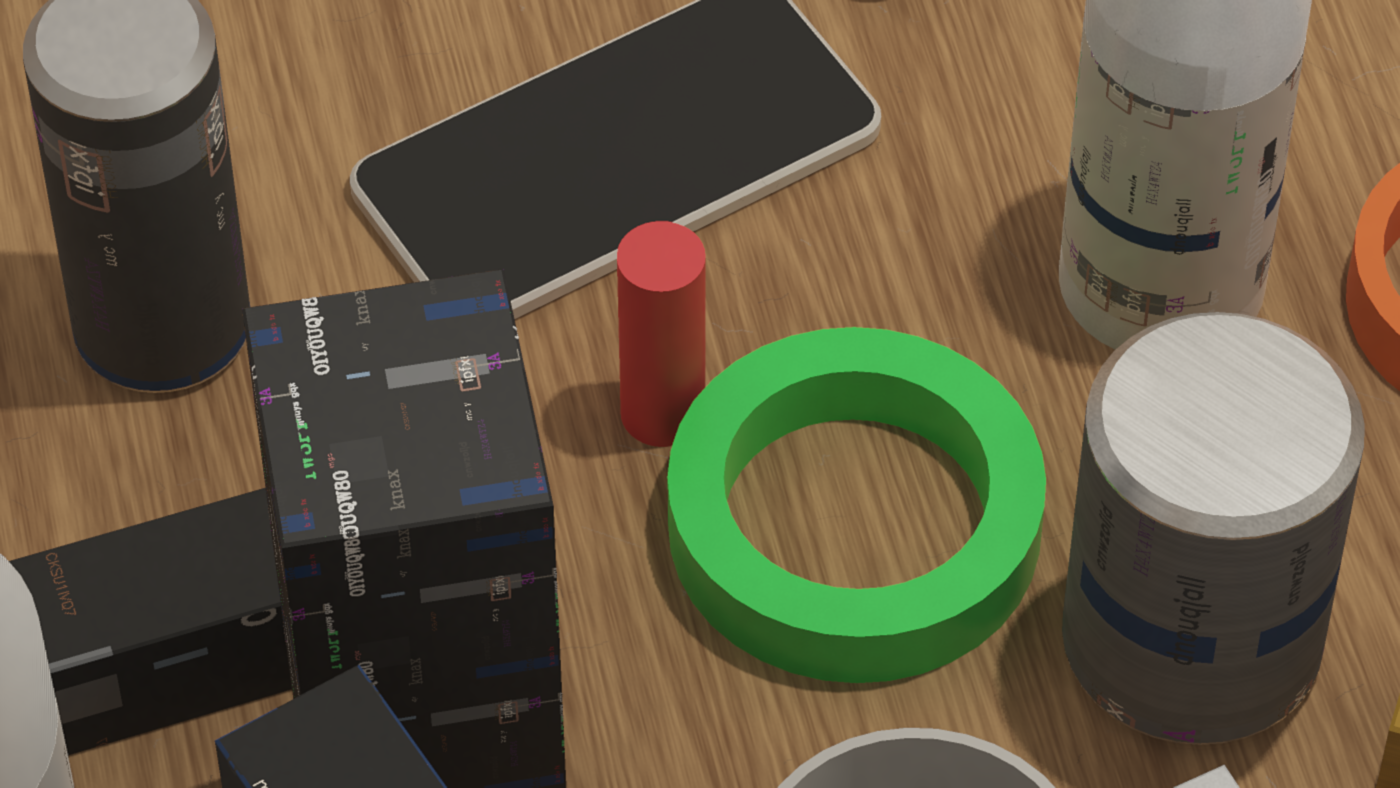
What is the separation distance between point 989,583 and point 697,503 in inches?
3.40

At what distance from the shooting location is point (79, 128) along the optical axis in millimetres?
1277

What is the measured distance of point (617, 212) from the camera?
140.7 centimetres

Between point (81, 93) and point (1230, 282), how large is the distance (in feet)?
1.11

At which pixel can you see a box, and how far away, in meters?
[416, 517], 1.101 meters

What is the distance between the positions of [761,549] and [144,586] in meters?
0.18

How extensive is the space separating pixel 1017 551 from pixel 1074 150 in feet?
0.40

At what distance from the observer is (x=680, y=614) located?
133.1cm

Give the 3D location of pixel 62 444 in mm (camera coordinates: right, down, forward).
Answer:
(-187, 15, 1366)

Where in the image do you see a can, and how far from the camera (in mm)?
(139, 187), 1295 mm

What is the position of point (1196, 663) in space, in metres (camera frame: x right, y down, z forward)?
(0.135, 0.073, 1.267)

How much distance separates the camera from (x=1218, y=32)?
1270mm

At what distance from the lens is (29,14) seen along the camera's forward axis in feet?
4.80

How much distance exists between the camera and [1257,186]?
132.9cm

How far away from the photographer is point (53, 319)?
1394 millimetres

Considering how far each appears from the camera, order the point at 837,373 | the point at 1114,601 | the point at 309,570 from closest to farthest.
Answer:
the point at 309,570 → the point at 1114,601 → the point at 837,373

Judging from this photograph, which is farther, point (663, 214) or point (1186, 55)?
point (663, 214)

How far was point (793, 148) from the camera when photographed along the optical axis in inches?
55.97
